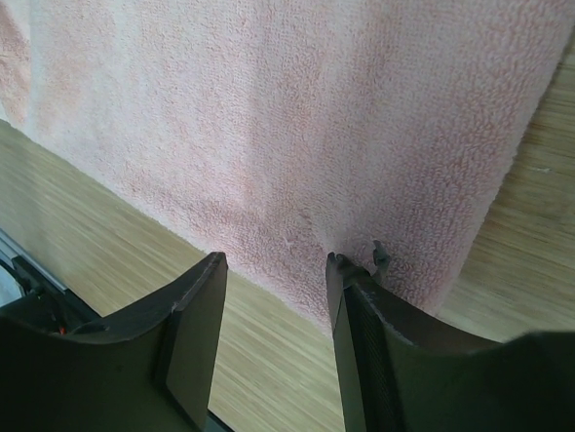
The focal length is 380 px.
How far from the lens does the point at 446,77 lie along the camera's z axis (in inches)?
4.65

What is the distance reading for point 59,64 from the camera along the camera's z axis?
24.5 centimetres

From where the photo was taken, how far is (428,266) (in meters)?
0.145

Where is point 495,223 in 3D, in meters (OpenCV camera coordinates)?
(0.070, 0.003, 0.129)

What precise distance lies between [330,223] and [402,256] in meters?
0.032

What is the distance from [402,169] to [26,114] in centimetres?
29.4

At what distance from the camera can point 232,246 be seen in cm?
19.6

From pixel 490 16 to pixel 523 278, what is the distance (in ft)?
0.276

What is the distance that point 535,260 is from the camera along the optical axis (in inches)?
4.96

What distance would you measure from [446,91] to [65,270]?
42.9 cm

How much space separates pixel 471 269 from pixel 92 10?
233 mm

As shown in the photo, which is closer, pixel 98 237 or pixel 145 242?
pixel 145 242

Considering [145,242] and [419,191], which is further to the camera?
[145,242]

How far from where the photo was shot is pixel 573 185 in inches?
4.43

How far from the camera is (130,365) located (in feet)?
0.219

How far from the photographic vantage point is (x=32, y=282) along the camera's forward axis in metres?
0.477

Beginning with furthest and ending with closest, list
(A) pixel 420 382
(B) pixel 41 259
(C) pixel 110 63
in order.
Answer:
(B) pixel 41 259, (C) pixel 110 63, (A) pixel 420 382

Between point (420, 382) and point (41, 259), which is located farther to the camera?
point (41, 259)

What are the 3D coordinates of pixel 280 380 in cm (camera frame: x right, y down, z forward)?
(-0.5, 10.4, 24.0)

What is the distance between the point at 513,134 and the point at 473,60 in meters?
0.025

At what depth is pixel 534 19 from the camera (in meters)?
0.102

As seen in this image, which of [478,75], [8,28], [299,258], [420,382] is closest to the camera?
[420,382]

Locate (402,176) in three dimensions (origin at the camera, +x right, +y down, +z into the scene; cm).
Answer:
(4.1, -1.4, 13.7)
